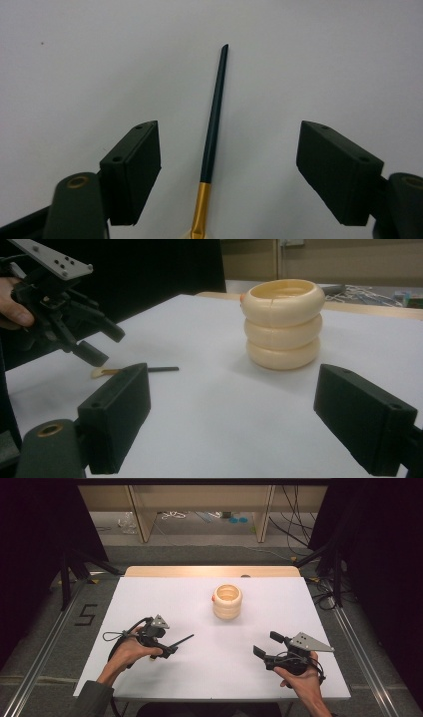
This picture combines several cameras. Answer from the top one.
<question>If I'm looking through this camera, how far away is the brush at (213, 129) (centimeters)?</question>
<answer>Around 15.7 cm.</answer>
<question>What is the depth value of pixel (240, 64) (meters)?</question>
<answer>Around 0.172 m.</answer>
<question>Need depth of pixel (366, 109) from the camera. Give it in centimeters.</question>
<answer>Around 15.7 cm.</answer>
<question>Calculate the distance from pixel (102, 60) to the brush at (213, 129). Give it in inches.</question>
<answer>Around 4.4 in.</answer>
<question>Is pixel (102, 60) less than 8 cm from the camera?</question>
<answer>No.</answer>
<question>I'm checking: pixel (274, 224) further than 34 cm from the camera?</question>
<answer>No.</answer>
